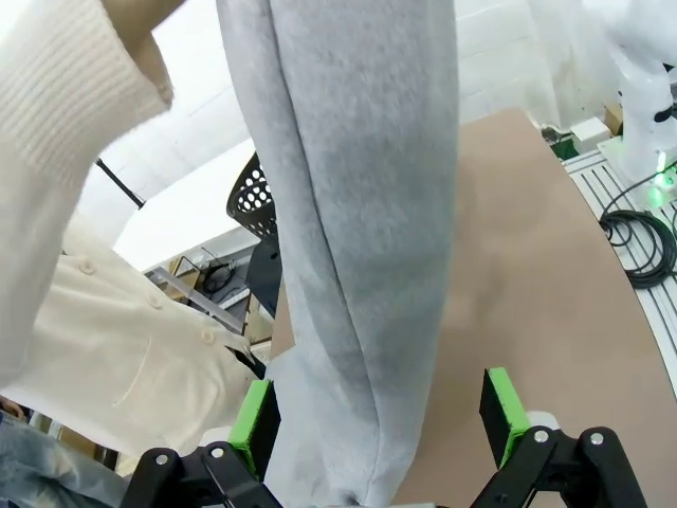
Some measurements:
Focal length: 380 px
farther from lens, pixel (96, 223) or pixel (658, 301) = pixel (96, 223)
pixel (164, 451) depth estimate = 9.1 cm
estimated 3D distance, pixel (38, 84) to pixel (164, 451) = 13.6 cm
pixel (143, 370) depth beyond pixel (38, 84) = 38.9 cm
